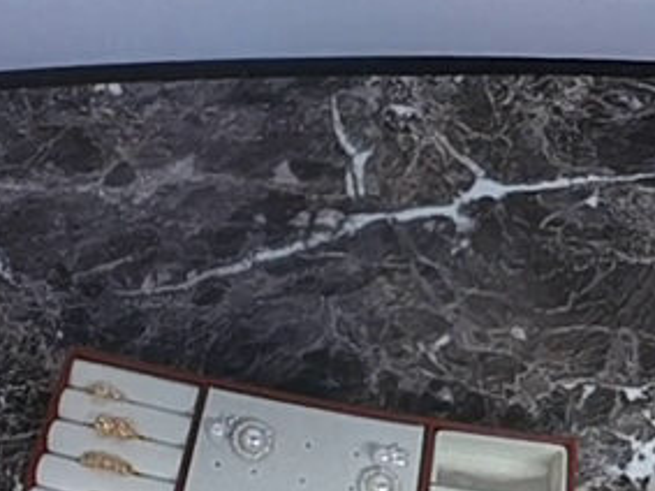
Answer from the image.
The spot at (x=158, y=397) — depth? About 12 inches.
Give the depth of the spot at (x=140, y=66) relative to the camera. About 18 inches.
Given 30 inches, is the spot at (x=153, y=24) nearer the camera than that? Yes.
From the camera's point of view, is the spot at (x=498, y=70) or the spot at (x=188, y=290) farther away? The spot at (x=498, y=70).
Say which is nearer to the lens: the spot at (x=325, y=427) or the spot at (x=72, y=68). The spot at (x=325, y=427).
